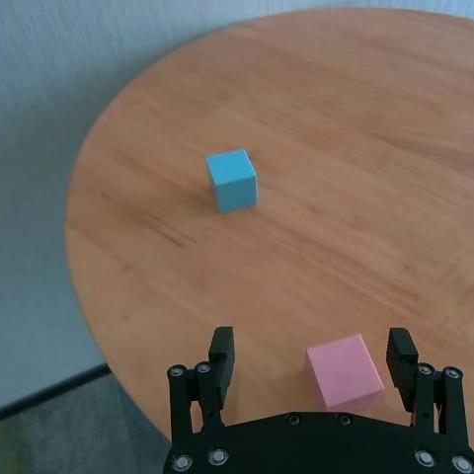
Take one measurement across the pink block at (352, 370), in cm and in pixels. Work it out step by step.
Physical span ≈ 2.9 cm
Opposite edges: (318, 386), (372, 362)
Apparent span = √((372 − 318)² + (386 − 362)²) = 59 px
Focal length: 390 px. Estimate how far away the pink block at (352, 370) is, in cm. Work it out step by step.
Depth = focal length × physical span / apparent span = 390 × 2.9 / 59 = 19.2 cm
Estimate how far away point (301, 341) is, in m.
0.230
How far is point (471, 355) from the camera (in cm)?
22.8
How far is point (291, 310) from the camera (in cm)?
24.2
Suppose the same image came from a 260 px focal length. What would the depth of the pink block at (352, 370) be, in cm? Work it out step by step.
Depth = focal length × physical span / apparent span = 260 × 2.9 / 59 = 12.8 cm
